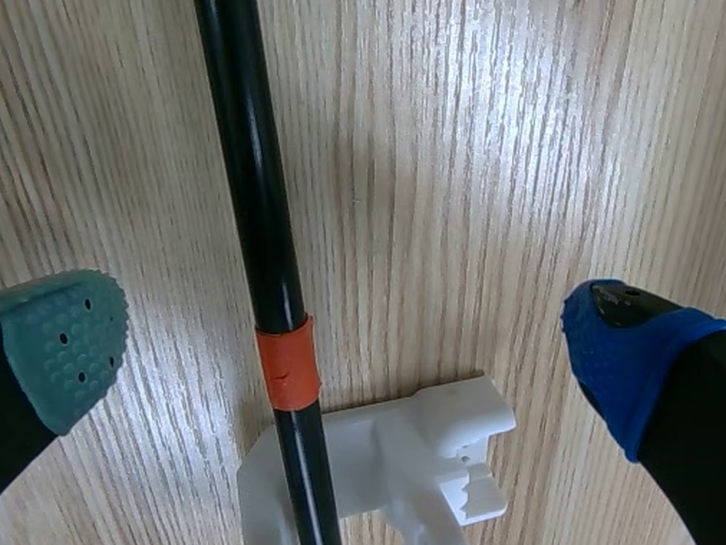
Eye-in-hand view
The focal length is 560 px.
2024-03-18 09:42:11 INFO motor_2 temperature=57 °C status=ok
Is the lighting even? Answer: No, there are bright glare patches.
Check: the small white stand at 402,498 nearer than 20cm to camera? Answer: yes
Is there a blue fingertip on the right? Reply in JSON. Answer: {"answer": "yes"}
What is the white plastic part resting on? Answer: The white plastic part is resting on a surface with a wood-grain pattern.
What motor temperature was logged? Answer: 57 °C
